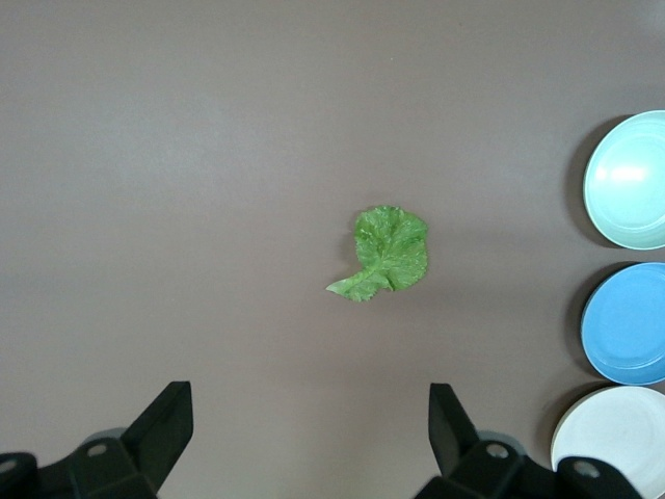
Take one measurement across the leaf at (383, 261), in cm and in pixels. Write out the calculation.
True span ≈ 14.3 cm
Edges: (367, 300), (405, 212)
Span in the image = √((405 − 367)² + (300 − 212)²) = 96 px
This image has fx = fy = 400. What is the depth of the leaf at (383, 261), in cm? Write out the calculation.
Distance = focal length × true span / span in the image = 400 × 14.3 / 96 = 59.6 cm
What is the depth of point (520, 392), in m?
0.652
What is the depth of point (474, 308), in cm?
62.5
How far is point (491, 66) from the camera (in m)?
0.567
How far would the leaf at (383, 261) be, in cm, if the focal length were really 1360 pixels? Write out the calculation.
Distance = focal length × true span / span in the image = 1360 × 14.3 / 96 = 202.6 cm
